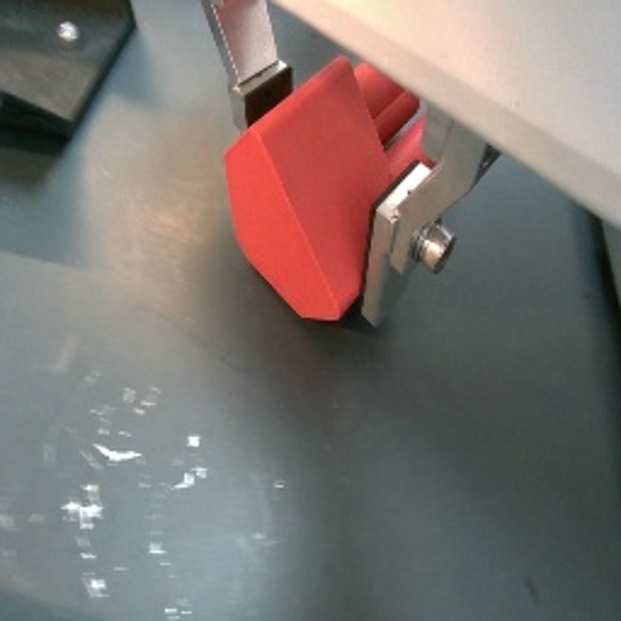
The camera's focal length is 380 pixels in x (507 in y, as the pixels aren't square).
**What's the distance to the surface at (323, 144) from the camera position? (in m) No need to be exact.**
It's roughly 0.12 m from the lens.

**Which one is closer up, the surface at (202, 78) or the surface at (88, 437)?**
The nearer one is the surface at (88, 437).

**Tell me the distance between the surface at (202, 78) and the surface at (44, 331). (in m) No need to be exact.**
About 0.13 m apart.

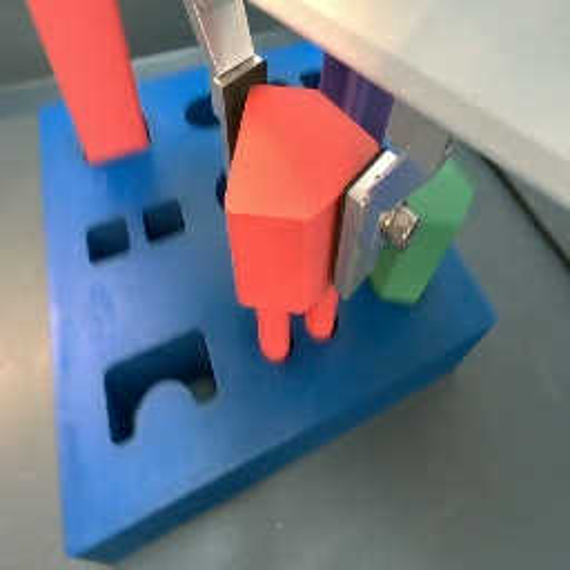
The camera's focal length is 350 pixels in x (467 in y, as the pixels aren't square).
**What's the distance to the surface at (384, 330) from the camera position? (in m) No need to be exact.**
It's roughly 0.19 m from the lens.

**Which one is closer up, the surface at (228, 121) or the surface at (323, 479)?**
The nearer one is the surface at (228, 121).

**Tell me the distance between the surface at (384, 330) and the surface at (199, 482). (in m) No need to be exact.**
About 0.11 m apart.

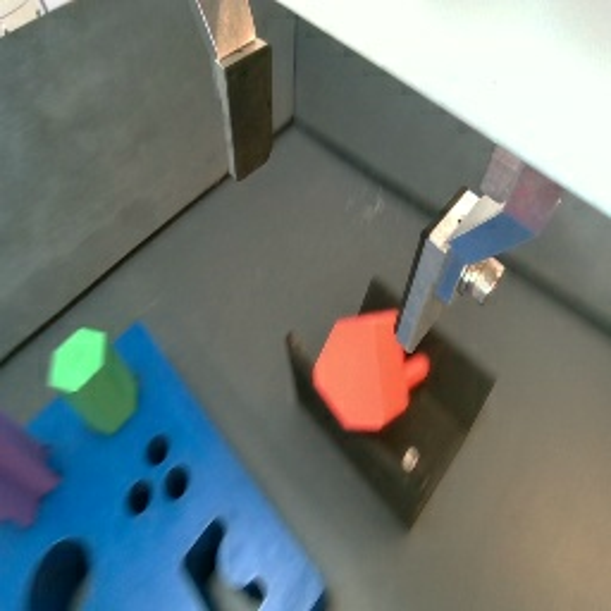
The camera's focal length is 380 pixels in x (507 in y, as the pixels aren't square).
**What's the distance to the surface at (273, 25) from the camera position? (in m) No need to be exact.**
It's roughly 0.52 m from the lens.

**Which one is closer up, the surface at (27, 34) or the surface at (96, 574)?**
The nearer one is the surface at (96, 574).

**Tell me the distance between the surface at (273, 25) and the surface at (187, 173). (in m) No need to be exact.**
About 0.21 m apart.

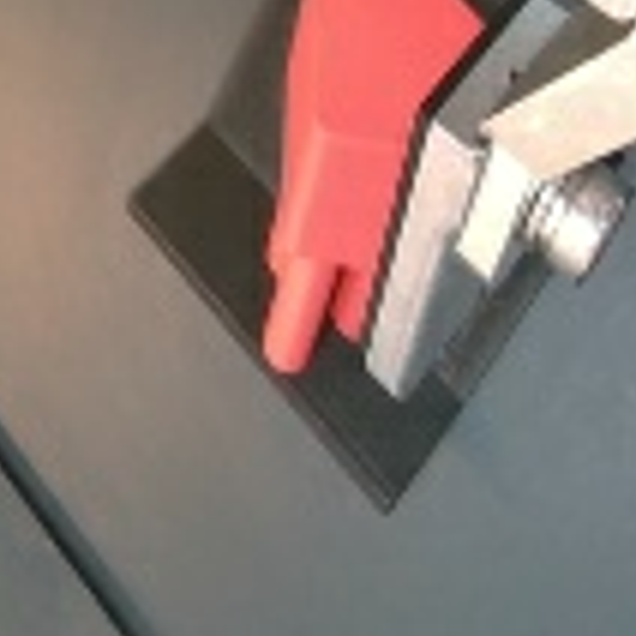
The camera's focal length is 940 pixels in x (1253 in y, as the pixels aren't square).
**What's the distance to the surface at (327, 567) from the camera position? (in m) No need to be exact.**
It's roughly 0.36 m from the lens.

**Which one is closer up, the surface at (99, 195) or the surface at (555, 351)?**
The nearer one is the surface at (555, 351).

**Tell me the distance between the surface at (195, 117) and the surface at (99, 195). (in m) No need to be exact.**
About 0.05 m apart.

